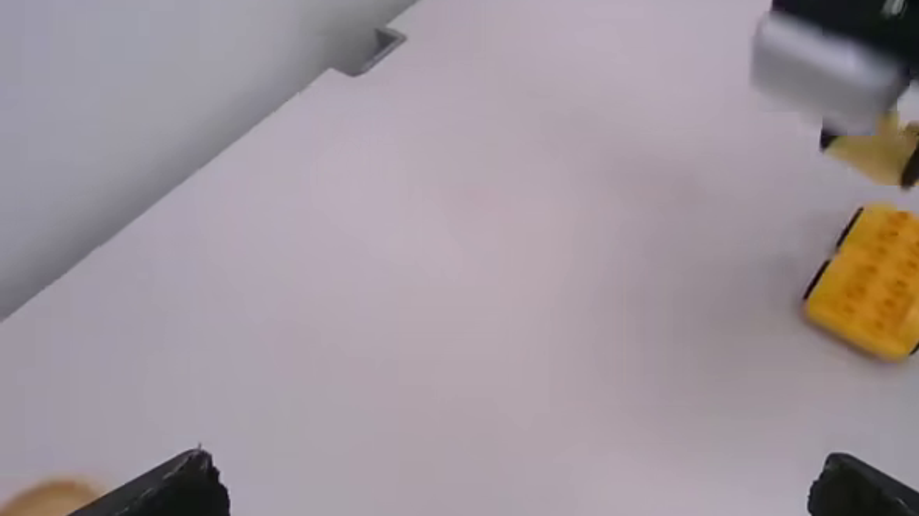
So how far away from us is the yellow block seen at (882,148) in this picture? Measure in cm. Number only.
25.9
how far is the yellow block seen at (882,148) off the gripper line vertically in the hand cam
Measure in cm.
0.4 up
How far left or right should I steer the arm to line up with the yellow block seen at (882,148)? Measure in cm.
15.9 right
